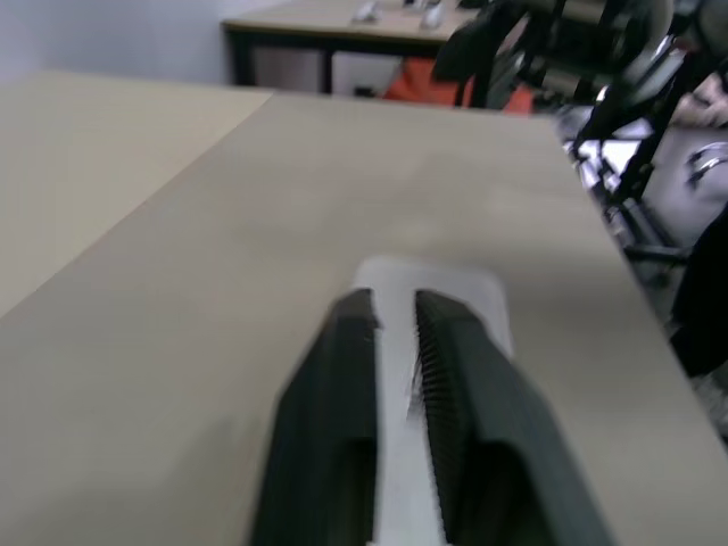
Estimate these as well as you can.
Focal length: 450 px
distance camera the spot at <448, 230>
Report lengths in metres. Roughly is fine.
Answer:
0.34
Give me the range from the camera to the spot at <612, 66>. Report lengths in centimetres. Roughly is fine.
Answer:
25
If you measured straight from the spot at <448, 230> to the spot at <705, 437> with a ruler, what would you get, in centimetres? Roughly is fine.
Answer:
20
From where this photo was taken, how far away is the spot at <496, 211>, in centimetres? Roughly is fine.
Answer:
37
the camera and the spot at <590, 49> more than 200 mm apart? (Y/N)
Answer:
Y
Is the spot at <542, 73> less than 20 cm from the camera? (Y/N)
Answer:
N
